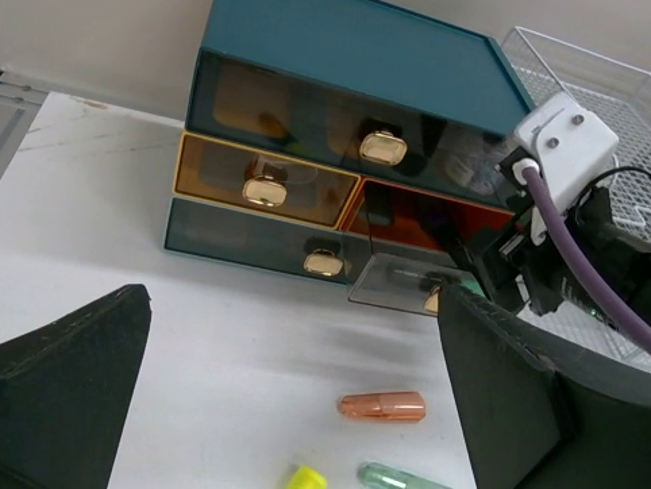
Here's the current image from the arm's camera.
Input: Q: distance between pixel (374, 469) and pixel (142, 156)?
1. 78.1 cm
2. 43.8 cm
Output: 2
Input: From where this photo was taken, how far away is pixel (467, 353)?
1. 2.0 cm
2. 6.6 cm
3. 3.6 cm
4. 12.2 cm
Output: 4
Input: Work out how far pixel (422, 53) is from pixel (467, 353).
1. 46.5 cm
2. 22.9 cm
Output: 1
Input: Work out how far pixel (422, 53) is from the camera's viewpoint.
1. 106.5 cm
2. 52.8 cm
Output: 2
